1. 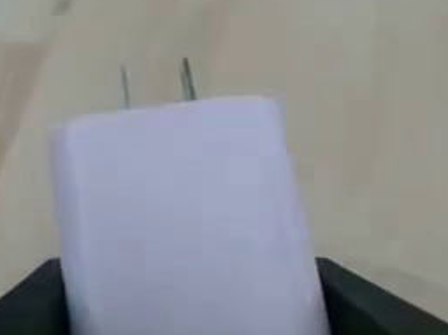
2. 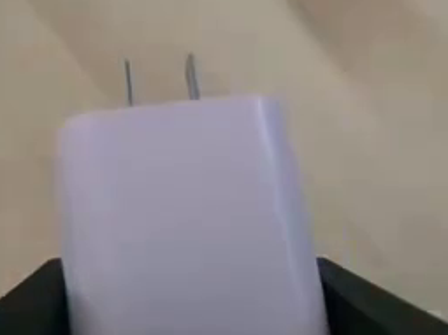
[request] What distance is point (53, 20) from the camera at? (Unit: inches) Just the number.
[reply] 11.5
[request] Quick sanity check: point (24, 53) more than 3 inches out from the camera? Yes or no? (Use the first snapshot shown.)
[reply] yes
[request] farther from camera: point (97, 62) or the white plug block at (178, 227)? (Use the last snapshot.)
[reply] point (97, 62)
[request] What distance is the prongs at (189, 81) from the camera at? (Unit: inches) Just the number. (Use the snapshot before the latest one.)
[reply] 6.7
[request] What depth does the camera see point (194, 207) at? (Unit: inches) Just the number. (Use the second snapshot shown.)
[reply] 3.5
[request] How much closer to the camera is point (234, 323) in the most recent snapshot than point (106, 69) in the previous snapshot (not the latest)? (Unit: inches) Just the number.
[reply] 3.4
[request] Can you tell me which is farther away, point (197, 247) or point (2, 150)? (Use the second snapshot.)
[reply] point (2, 150)
